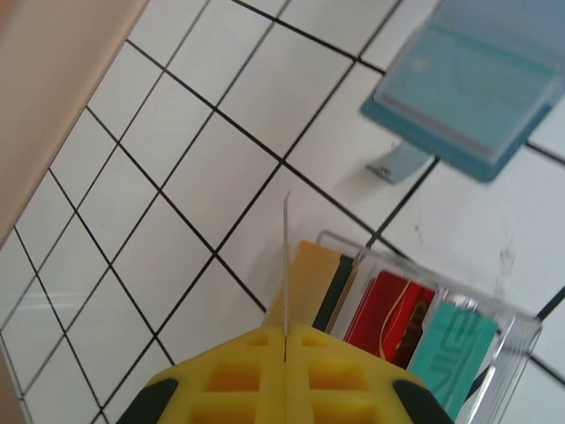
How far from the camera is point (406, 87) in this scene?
24.3 centimetres

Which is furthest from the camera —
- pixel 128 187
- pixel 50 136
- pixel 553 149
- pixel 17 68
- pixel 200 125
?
pixel 50 136

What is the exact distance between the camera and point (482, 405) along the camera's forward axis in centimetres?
19.3

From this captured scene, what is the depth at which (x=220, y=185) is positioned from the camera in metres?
0.32

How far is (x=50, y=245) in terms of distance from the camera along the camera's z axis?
1.413 feet

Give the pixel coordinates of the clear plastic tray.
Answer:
[523,329]

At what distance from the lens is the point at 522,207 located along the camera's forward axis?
8.07 inches

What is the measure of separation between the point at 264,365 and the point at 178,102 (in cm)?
34.7

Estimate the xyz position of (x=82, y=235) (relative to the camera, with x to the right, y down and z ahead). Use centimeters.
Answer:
(-23.1, 2.5, 40.4)

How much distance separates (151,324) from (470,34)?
1.140 feet

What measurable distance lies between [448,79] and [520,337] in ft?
0.54

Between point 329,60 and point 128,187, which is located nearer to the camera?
point 329,60

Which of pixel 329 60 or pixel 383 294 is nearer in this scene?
pixel 383 294

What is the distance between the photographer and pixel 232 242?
0.984 ft

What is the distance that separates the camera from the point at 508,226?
20.6 centimetres

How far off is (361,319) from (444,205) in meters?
0.10

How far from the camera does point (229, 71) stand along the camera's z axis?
339 mm

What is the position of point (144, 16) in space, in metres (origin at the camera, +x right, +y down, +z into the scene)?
(-0.167, -0.242, 0.424)
